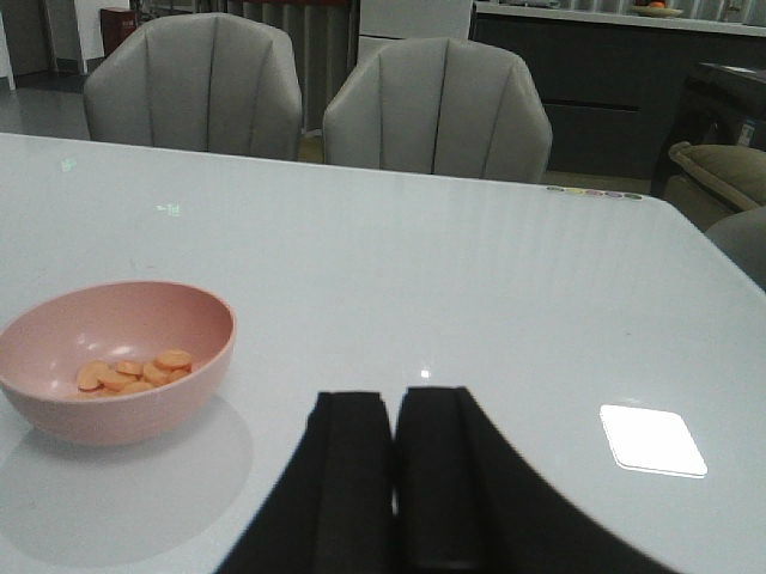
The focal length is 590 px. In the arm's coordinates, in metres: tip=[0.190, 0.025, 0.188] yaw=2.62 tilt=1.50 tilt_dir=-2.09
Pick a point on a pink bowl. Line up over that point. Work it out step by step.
Pink bowl: pixel (132, 319)
Where the gripper would land: (394, 435)
Error right in the picture ≈ -0.175 m
Error up in the picture ≈ 0.267 m
Picture right, in the arm's axes = (cos(yaw), sin(yaw)) = (cos(2.62), sin(2.62)) = (-0.867, 0.498)
Picture up, in the arm's axes = (-sin(yaw), cos(yaw)) = (-0.498, -0.867)
Move = error right * picture right + error up * picture up = -0.175 * (-0.867, 0.498) + 0.267 * (-0.498, -0.867) = (0.019, -0.319) m
New position = tip + move = (0.190, 0.025) + (0.019, -0.319) = (0.209, -0.294) m
Length of the move = sqrt(0.019^2 + (-0.319)^2) = 0.320 m
Lined up before moving (within 0.02 m)? 0.320 >= 0.02, so no
